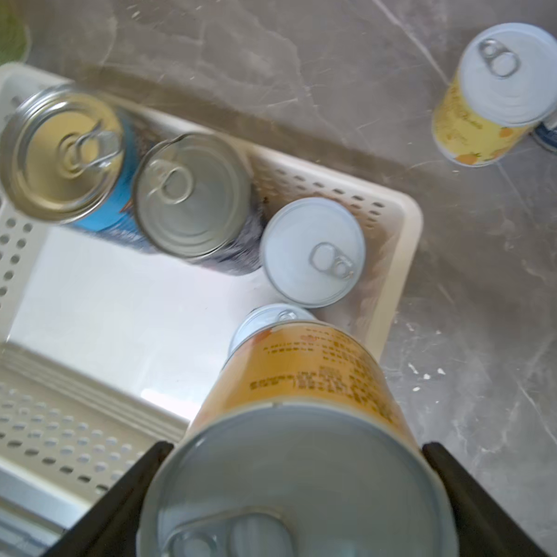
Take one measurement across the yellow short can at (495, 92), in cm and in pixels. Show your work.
Actual span: about 7.3 cm
Edges: (462, 53), (529, 131)
Span in the image = sqrt((529 - 462)^2 + (131 - 53)^2) = 103 px
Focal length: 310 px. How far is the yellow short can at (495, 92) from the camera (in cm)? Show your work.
Depth = focal length * actual span / span in the image = 310 * 7.3 / 103 = 22.0 cm
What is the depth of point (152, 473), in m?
0.08
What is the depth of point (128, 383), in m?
0.29
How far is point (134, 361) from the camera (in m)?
0.30
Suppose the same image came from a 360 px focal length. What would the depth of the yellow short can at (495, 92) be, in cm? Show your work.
Depth = focal length * actual span / span in the image = 360 * 7.3 / 103 = 25.5 cm
